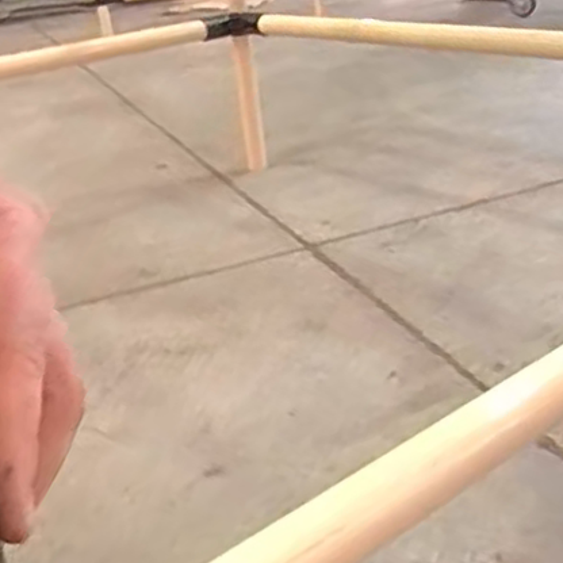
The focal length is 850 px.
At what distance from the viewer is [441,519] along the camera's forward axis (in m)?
0.560

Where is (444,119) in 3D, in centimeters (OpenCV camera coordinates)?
(28.1, -27.8, 143.3)

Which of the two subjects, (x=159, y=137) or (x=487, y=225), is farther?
(x=159, y=137)

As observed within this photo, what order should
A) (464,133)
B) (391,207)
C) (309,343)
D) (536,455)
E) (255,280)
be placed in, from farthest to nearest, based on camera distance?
1. (464,133)
2. (391,207)
3. (255,280)
4. (309,343)
5. (536,455)

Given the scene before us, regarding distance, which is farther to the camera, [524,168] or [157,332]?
[524,168]

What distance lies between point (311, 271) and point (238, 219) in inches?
7.97

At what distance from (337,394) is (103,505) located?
0.191m

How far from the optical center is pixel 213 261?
974 millimetres

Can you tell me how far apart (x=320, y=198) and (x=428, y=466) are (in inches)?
31.49

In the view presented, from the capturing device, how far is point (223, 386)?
2.401 ft

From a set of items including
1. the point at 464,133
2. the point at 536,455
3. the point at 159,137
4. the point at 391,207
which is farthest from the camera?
the point at 159,137

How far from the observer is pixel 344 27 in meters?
1.016

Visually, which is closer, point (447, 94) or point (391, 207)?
point (391, 207)

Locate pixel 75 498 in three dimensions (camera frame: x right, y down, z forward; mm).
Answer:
(-140, 147, 627)

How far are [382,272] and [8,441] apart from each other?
0.669 meters

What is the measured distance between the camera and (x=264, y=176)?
4.020ft

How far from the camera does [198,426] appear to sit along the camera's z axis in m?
0.680

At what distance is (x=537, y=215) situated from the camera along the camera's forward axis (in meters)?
0.984

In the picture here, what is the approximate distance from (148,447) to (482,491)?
0.814ft

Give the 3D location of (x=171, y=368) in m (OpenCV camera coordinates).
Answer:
(-0.095, 0.074, 0.770)

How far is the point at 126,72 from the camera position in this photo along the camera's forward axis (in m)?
2.003

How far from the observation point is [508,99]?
1528 millimetres

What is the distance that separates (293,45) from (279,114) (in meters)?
0.638
